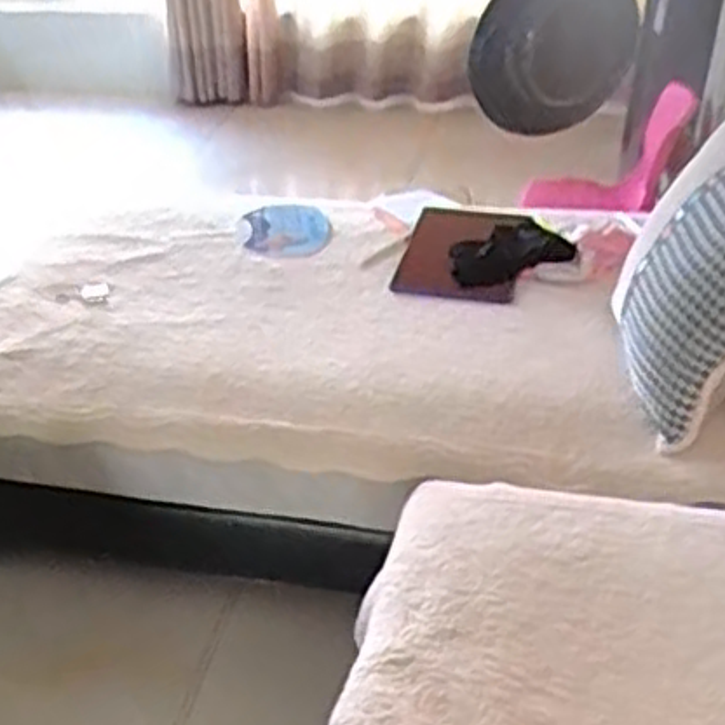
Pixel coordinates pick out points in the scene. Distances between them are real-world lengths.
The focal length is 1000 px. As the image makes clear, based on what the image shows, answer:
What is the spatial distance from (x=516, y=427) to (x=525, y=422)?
0.01m

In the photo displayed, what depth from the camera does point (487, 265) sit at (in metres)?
1.88

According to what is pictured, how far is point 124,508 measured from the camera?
1.65 m

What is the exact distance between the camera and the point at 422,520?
1365 millimetres

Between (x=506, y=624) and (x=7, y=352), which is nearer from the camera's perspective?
(x=506, y=624)

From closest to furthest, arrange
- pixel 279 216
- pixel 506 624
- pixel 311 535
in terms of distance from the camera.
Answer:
pixel 506 624
pixel 311 535
pixel 279 216

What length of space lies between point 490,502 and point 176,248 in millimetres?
891

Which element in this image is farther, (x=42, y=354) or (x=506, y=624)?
(x=42, y=354)

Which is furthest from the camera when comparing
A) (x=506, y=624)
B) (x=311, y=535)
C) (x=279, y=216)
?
(x=279, y=216)

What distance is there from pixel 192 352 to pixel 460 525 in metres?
0.61

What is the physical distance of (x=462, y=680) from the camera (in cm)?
109.4

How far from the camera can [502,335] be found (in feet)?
5.61

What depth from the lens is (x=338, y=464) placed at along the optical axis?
1.54 metres

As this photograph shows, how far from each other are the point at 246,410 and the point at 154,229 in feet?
1.93

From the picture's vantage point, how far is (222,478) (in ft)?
5.17

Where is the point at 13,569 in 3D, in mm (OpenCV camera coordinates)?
(-627, 369, 1723)

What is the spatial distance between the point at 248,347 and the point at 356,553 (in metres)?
0.41

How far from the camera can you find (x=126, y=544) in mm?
1655

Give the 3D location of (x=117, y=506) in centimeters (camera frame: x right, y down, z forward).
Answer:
(-41.3, 24.2, 164.8)

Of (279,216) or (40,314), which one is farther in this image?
(279,216)

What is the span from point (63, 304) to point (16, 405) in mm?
265

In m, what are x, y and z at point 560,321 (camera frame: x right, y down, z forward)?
(0.330, -0.065, 1.751)

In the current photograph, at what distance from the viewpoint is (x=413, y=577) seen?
1261 millimetres
